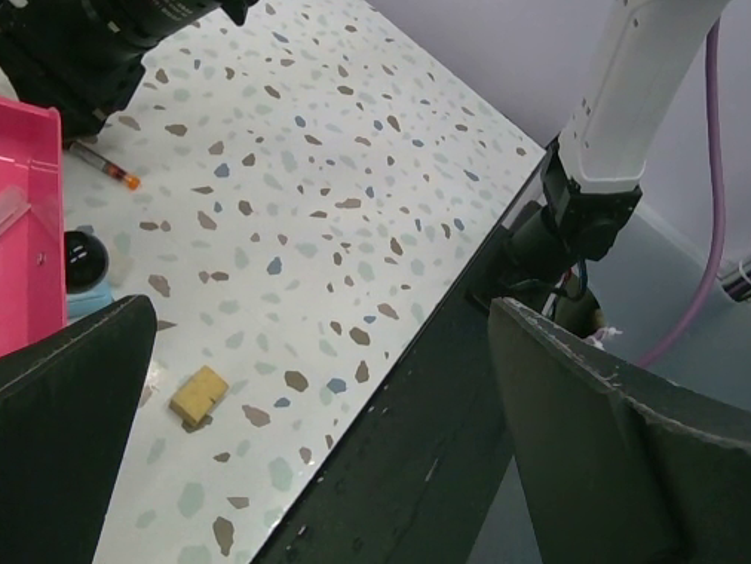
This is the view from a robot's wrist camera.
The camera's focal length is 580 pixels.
What side-to-side motion aligns the claw with the small tan block @ <205, 386> (millimeters)? Leave out the unit. Positive means right.
Answer: -86
Fingertips to the blue pen @ <8, 207>, what's the distance (millimeters)? Leave out the unit.
Answer: 212
Along the approach axis only, how far from the fingertips to the small tan block @ <205, 386> (millimeters)? Leave out the unit.
Answer: 85
